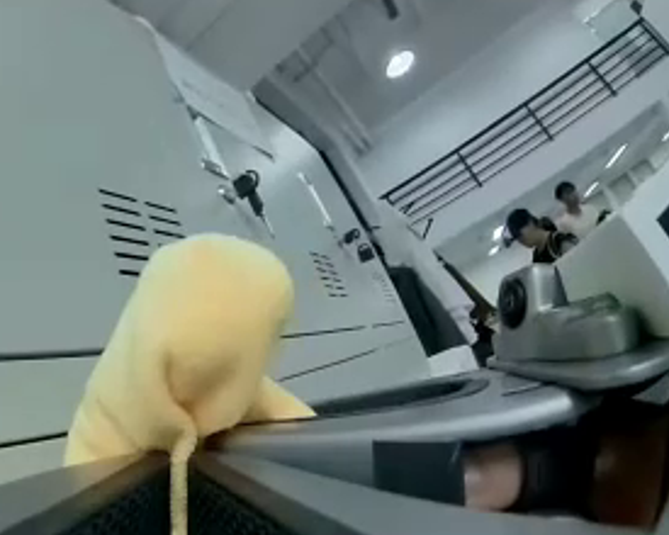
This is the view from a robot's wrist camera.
<question>Distance of the cloth at x=186, y=385 from the lens? In millimetres, please. Reply in plain English.</question>
<answer>It's 92 millimeters away.</answer>
<question>Distance of the point at x=353, y=110 from the lens? In millimetres, please. Reply in plain English.</question>
<answer>Approximately 6669 millimeters.</answer>
<question>Please identify which of the point at x=181, y=93 and the point at x=363, y=499 is nearest the camera. Reply in plain English.</question>
<answer>The point at x=363, y=499, by the look of it.</answer>
<question>Check whether the distance from the camera to the point at x=74, y=205 exceeds 310 millimeters. Write 1 for yes and 0 for no.</question>
<answer>0</answer>
<question>what depth is the point at x=42, y=256 at
In millimetres, please. Reply in plain English.</question>
<answer>Estimated at 127 millimeters.</answer>
